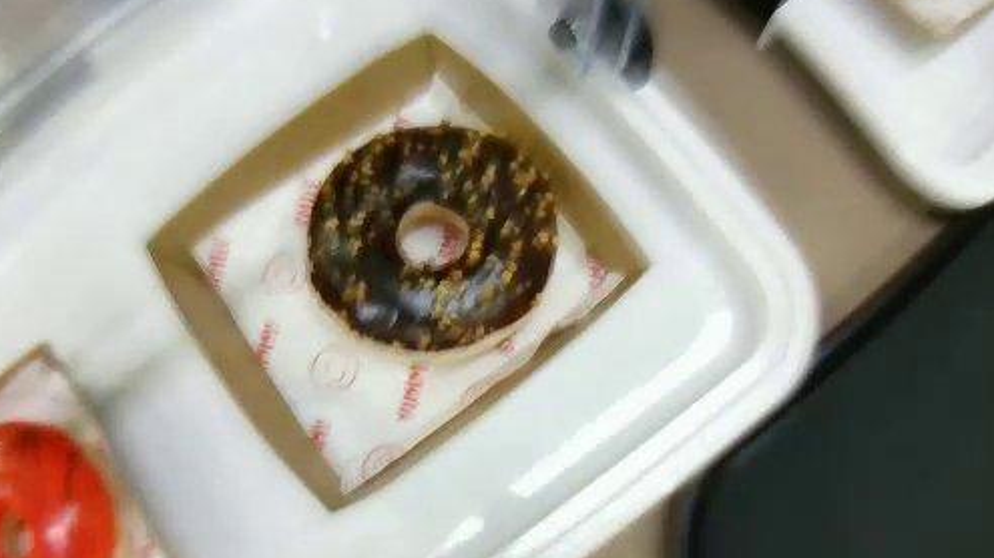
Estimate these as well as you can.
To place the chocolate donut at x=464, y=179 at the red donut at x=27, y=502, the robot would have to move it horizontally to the left in the image.
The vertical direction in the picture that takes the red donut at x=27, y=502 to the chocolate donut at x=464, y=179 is up.
